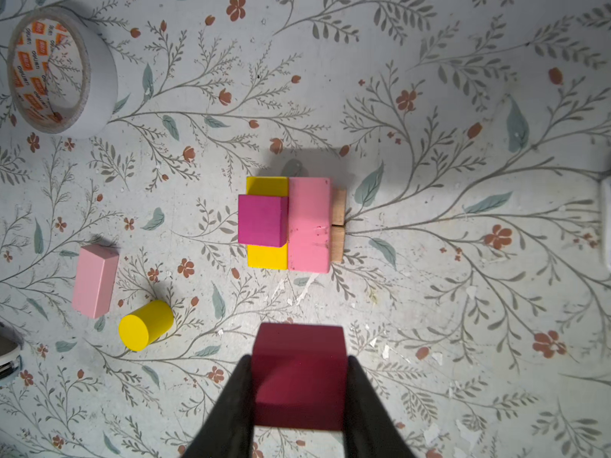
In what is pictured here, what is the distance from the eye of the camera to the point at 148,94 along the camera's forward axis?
0.703ft

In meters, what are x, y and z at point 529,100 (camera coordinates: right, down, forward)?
(0.140, -0.076, 0.162)

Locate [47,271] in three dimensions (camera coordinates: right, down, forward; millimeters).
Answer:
(-272, 41, 265)

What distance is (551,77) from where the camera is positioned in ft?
0.518

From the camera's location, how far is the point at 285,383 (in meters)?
0.080

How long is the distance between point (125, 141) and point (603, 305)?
37.6 cm

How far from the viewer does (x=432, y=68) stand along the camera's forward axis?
17.0 cm

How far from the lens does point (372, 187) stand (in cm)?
18.8

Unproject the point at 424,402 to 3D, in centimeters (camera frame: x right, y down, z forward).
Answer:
(9.1, 12.4, 20.1)

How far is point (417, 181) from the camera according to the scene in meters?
0.181

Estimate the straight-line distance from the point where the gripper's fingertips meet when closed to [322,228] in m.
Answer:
0.089

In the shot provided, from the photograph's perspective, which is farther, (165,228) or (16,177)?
(16,177)

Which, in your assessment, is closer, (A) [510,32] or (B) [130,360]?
(A) [510,32]

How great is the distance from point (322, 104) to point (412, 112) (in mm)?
63

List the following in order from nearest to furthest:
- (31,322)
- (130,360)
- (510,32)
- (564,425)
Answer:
(510,32) < (564,425) < (130,360) < (31,322)

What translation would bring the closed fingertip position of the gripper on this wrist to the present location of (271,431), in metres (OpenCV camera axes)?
(-0.028, 0.121, 0.138)

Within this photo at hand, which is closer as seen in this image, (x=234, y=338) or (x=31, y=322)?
(x=234, y=338)

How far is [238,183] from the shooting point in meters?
0.208

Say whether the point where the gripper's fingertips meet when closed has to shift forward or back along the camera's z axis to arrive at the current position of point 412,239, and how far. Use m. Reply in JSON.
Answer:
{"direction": "forward", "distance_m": 0.091}

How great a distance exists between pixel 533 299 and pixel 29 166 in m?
0.450

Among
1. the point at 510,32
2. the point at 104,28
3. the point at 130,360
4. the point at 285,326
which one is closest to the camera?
the point at 285,326

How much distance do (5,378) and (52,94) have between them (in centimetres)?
28.9

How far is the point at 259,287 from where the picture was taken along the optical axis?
0.712ft

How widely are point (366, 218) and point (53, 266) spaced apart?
0.319m

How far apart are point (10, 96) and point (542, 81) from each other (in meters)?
0.449

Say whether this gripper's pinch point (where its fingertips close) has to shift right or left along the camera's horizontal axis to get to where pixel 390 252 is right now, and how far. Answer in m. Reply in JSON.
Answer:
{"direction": "right", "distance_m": 0.066}

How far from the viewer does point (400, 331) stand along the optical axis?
19.8 centimetres
